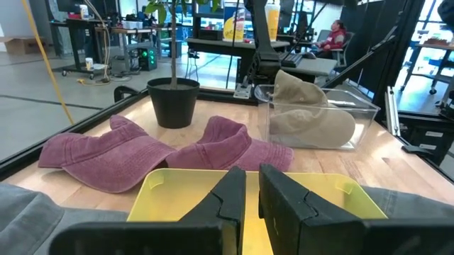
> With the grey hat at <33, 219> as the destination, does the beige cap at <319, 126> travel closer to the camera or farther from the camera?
closer
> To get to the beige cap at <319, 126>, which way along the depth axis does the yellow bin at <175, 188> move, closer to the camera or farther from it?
farther
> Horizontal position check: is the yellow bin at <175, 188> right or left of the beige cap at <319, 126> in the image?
left
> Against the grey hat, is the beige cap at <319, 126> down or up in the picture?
up
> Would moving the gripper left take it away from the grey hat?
no
